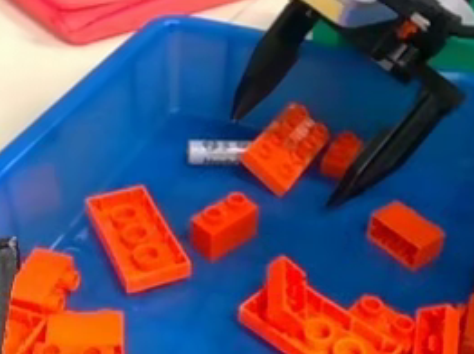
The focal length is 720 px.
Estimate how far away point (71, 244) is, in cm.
33.4
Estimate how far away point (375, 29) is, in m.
0.309
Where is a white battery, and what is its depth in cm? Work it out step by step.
Pixel: (207, 152)
Opposite edges: (187, 152), (243, 152)
Apparent size = 243 − 187 = 56 px
Actual size ≈ 3.0 cm
Distance = focal length × actual size / apparent size = 720 × 3.0 / 56 = 38.6 cm
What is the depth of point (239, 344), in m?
0.293
